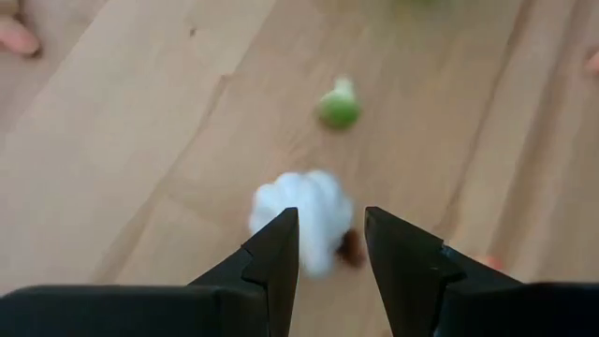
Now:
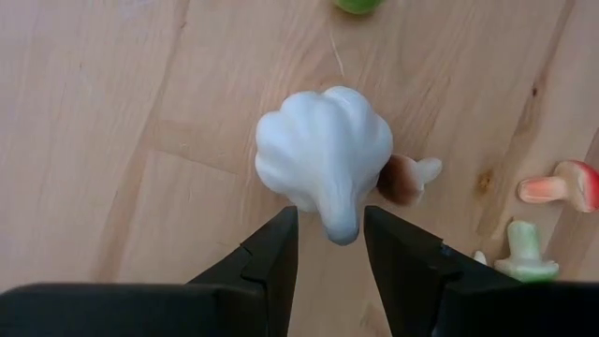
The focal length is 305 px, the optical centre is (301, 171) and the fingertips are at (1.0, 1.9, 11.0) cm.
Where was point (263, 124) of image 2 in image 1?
[260, 192]
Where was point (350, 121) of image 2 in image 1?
[326, 196]
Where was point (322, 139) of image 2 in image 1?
[305, 206]
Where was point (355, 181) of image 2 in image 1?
[326, 238]
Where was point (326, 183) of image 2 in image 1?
[306, 237]
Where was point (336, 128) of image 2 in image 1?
[316, 200]
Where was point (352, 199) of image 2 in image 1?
[325, 251]
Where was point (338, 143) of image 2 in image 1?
[316, 211]
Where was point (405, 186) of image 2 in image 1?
[359, 252]
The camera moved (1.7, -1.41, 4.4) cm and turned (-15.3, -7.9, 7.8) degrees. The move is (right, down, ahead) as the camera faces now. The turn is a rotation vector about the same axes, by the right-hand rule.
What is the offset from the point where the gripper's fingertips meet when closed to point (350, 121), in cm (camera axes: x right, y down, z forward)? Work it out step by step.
Same point in image 1: (326, 196)
Lens distortion: small
Without the rotation = (326, 196) rotated by (15.3, 7.9, -7.8) degrees = (368, 107)
Disparity in x = 368 - 350 = 18 px
Pixels from centre = 368 - 301 = 67 px
Depth = (focal length * move right - pixels from centre * move ahead) / disparity = (305 * 1.7 - 67 * 4.4) / 18 = (518.5 - 294.8) / 18 = 223.7 / 18 = 12.4 cm
Right of the camera = (x - centre x) * depth / focal length = (350 - 301) * 12.4 / 305 = 2.0 cm
Down from the camera = (y - centre y) * depth / focal length = (121 - 171) * 12.4 / 305 = -2.0 cm
Offset = (right, down, depth) - fingertips = (2.0, -2.0, 12.4) - (1.0, 1.9, 11.0) = (1.0, -3.9, 1.4) cm
Between the fingers? no
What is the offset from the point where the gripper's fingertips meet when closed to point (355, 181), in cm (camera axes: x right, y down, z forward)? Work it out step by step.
Same point in image 1: (326, 238)
Lens distortion: small
Without the rotation = (326, 238) rotated by (15.3, 7.9, -7.8) degrees = (372, 149)
Disparity in y = 149 - 181 = -32 px
Pixels from centre = 149 - 171 = -22 px
Depth = (focal length * move down - pixels from centre * move ahead) / disparity = (305 * (-1.41) - (-22) * 4.4) / (-32) = (-430.05 - (-96.8)) / (-32) = -333.25 / (-32) = 10.4 cm
Right of the camera = (x - centre x) * depth / focal length = (355 - 301) * 10.4 / 305 = 1.8 cm
Down from the camera = (y - centre y) * depth / focal length = (181 - 171) * 10.4 / 305 = 0.3 cm
Offset = (right, down, depth) - fingertips = (1.8, 0.3, 10.4) - (1.0, 1.9, 11.0) = (0.8, -1.6, -0.6) cm
Between the fingers? maybe
